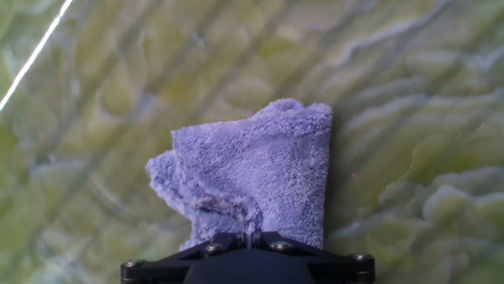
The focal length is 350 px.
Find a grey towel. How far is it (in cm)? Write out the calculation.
Location: (239, 177)
Endpoints: (150, 175), (327, 172)
Apparent size = √((327 - 150)² + (175 - 172)²) = 177 px
True size ≈ 11.8 cm
Distance from the camera = focal length · true size / apparent size = 350 · 11.8 / 177 = 23.3 cm
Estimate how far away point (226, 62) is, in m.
0.28
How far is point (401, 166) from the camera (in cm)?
27.2
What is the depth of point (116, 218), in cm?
31.1
